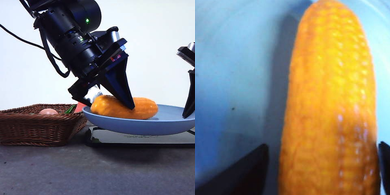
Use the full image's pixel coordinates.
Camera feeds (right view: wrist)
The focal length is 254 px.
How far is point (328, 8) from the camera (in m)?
0.139
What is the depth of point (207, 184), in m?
0.084
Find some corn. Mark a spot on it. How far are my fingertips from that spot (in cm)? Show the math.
Where the fingertips would meet: at (326, 150), depth ≈ 12.3 cm
Corn: at (328, 111), depth ≈ 11.1 cm
Ahead = object depth - fingertip depth = 11.1 - 12.3 = -1.2 cm
Right of the fingertips ≈ 0.1 cm
Down from the fingertips ≈ -2.0 cm
Distance = √(ahead² + right² + down²) = √((-1.2)² + 0.1² + (-2.0)²) = 2.3 cm
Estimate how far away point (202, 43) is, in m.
0.128
